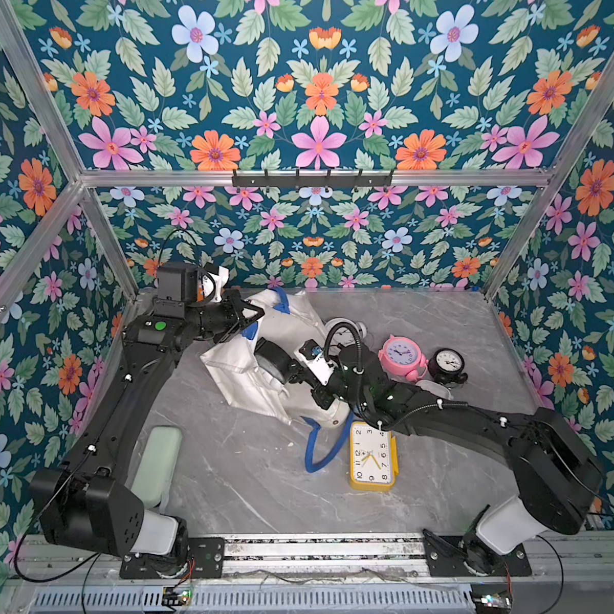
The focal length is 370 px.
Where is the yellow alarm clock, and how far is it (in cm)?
(374, 457), 86.3 cm
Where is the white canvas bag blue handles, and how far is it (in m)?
(287, 315), 0.749 m
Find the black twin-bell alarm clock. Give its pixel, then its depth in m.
(443, 366), 1.007 m
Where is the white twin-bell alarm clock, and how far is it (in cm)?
(338, 330), 66.5 cm
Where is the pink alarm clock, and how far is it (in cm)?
(399, 355), 104.5 cm
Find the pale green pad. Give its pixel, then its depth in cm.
(156, 469), 84.7 cm
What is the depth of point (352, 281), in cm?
124.9
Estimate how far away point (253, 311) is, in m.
0.745
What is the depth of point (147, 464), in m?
0.858
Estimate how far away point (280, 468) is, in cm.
87.7
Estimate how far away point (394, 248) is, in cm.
114.9
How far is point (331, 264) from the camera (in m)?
1.199
